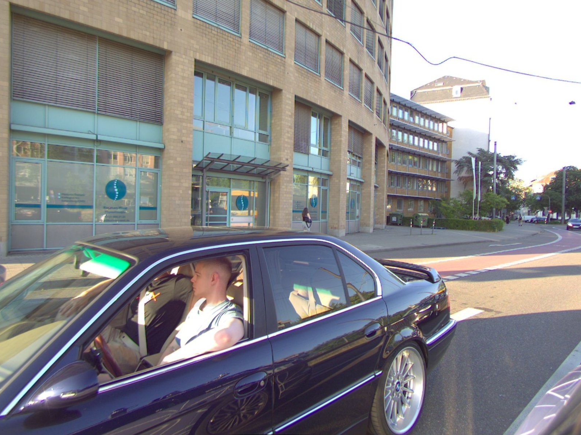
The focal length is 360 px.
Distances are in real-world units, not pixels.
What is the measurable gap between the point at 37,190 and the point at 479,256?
15609mm

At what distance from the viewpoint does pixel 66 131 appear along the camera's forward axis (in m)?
10.8

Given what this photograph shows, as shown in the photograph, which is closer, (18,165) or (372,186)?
(18,165)

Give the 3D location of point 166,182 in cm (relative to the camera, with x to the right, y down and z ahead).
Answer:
(-449, -121, 1276)

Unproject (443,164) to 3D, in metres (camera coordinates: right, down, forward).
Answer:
(24.39, -8.17, 59.02)

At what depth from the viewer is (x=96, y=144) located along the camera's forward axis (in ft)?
38.0

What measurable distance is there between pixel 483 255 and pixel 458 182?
173 ft

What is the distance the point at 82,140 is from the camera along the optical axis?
11.3 m

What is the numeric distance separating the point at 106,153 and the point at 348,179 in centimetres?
1485

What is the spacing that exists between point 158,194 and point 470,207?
40891mm

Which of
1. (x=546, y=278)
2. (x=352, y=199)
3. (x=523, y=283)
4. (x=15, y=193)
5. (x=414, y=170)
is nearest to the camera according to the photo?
(x=523, y=283)

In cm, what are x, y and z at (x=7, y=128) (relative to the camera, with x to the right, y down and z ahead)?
(-787, -239, 954)

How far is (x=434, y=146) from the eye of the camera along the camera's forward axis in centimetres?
5694

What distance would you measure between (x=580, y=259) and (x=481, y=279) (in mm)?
8020

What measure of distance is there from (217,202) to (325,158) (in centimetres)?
763

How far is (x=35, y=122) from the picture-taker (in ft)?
34.5

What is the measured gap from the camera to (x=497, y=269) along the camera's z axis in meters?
10.8

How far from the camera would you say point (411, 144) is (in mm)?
51951

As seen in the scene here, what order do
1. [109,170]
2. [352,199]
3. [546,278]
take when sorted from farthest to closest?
[352,199]
[109,170]
[546,278]

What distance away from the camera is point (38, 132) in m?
10.5

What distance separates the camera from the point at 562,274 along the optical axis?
32.5ft

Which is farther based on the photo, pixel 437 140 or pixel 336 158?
pixel 437 140

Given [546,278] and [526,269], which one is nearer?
[546,278]
